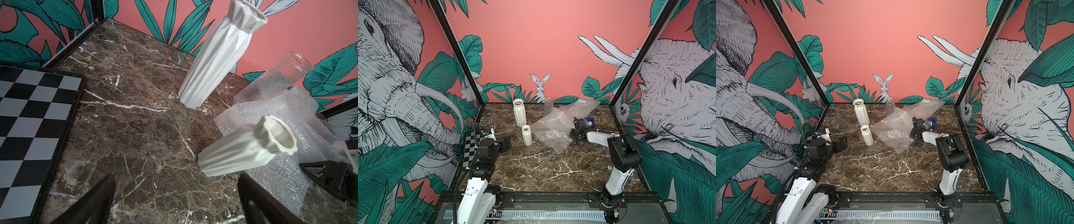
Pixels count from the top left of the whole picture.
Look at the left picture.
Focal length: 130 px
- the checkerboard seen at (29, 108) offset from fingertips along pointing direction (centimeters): 12.9
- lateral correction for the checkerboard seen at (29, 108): left
